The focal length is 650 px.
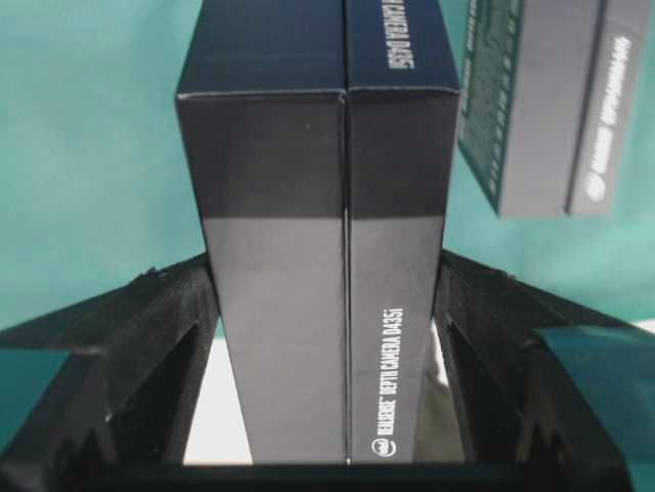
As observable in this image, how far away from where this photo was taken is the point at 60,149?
1.223 feet

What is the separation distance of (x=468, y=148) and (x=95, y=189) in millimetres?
217

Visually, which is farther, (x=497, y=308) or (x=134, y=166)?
(x=134, y=166)

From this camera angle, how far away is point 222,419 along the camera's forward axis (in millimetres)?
480

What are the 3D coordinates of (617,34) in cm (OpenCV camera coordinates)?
(12.5, -8.6, 27.0)

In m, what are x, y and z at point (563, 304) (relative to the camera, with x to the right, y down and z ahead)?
(0.044, 0.012, 0.117)

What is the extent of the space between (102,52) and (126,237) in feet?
0.37

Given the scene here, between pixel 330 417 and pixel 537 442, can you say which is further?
pixel 330 417

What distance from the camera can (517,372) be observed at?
0.11 metres

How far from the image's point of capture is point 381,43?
0.411 ft

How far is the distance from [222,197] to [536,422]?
7.1 cm

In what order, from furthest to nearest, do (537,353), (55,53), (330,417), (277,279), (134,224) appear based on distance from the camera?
(134,224), (55,53), (330,417), (277,279), (537,353)

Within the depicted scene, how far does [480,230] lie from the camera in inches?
16.30

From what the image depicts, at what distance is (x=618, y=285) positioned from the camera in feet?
1.44

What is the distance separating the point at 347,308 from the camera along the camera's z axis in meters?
0.15

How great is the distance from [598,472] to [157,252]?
353mm

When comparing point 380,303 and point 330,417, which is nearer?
point 380,303

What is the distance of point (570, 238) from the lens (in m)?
0.42

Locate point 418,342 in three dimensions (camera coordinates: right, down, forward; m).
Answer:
(0.024, 0.025, 0.158)

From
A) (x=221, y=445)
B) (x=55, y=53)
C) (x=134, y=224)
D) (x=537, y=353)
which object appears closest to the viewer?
(x=537, y=353)

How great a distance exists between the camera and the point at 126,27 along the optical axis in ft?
1.12

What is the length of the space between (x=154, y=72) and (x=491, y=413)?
0.29m

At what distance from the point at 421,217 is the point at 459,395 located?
3.9 centimetres
